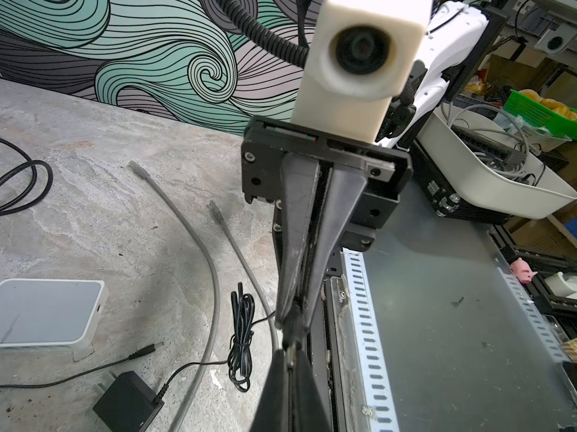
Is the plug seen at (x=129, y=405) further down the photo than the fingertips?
Yes.

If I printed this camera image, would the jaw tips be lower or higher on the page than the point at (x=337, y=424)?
Higher.

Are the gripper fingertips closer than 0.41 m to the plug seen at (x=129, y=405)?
Yes.

